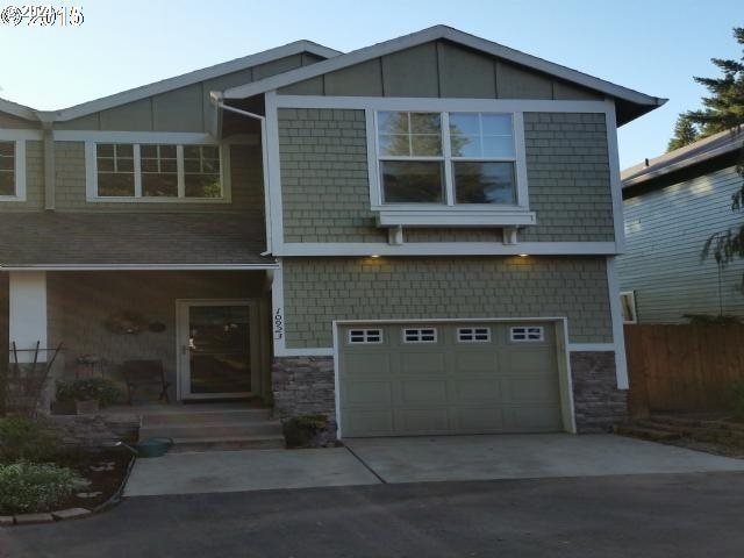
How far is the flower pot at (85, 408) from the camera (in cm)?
1076.6
